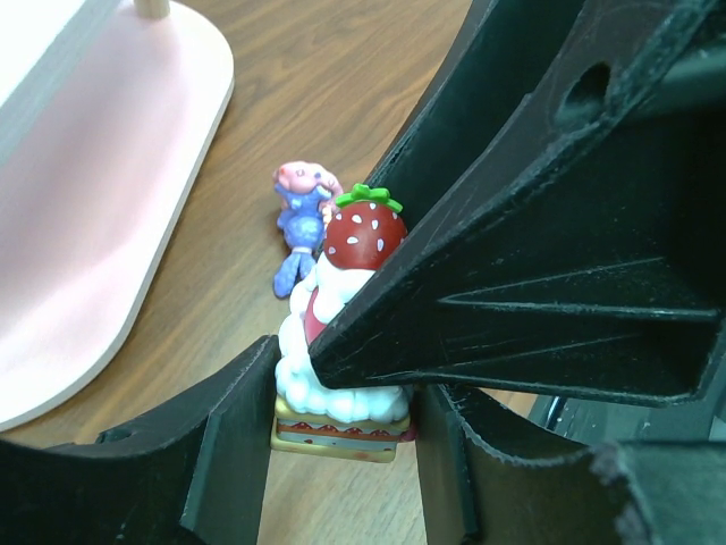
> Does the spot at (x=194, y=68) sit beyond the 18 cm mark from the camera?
Yes.
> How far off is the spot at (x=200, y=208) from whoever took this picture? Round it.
35 cm.
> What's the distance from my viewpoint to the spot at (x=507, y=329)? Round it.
9 cm.
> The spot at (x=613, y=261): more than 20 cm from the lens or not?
No.
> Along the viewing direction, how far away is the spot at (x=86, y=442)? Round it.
26 cm.
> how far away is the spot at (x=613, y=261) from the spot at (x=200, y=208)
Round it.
33 cm.
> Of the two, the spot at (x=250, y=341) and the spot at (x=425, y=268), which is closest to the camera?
The spot at (x=425, y=268).
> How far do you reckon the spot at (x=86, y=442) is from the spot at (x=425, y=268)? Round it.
28 cm.
